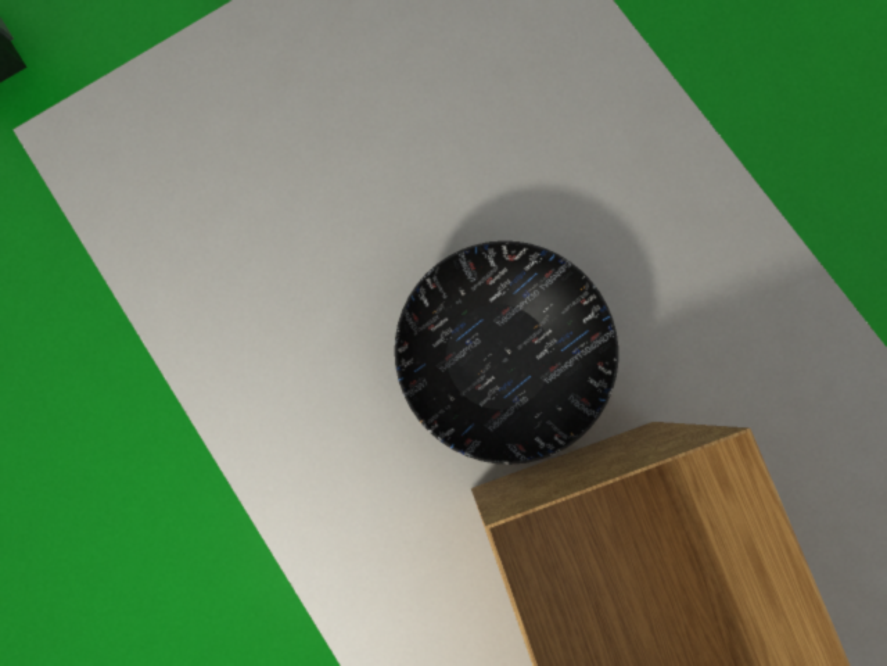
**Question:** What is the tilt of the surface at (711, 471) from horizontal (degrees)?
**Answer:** 90

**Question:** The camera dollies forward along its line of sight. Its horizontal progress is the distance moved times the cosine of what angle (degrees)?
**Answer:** 82

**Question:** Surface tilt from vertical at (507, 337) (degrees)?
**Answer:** 90

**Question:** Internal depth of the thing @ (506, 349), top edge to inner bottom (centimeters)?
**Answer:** 7

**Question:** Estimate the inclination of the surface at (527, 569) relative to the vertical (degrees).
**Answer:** 90

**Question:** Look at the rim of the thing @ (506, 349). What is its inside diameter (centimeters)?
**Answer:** 22

